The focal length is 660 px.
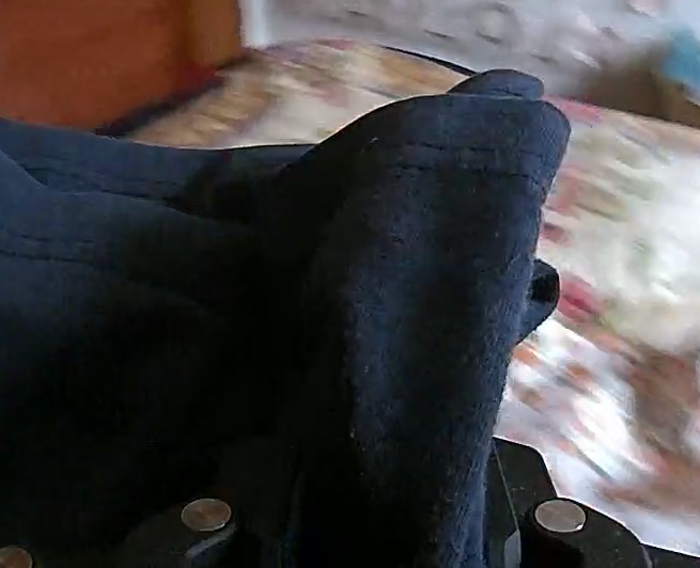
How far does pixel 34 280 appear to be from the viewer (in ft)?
0.449

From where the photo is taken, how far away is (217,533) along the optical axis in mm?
84

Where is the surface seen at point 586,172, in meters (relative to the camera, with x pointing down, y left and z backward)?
(-0.194, -0.419, -1.119)

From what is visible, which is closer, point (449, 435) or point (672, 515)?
point (449, 435)

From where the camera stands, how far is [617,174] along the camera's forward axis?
3.639ft

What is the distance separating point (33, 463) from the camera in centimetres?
13.2

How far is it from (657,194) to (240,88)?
82.8cm

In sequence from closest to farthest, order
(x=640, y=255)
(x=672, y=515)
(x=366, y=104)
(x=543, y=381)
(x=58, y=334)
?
(x=58, y=334) → (x=672, y=515) → (x=543, y=381) → (x=640, y=255) → (x=366, y=104)

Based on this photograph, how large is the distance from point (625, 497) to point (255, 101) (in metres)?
0.983

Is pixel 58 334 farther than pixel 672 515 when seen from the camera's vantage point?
No

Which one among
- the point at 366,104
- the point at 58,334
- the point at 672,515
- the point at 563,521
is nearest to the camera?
the point at 563,521

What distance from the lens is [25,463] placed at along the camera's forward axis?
0.132 m

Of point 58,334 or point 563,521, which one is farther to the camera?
point 58,334

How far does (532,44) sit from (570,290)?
1192 mm

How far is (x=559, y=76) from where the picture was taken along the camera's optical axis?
5.976 ft

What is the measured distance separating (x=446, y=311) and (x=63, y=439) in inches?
3.45

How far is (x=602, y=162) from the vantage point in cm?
113.9

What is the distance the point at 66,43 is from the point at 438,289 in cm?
107.8

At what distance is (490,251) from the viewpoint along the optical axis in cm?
10.4

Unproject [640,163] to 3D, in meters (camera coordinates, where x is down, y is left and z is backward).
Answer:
(-0.216, -0.537, -1.135)

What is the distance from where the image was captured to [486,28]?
6.019ft

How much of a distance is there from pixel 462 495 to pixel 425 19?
200.7 centimetres

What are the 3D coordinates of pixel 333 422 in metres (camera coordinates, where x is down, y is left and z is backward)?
(0.021, 0.003, -0.101)
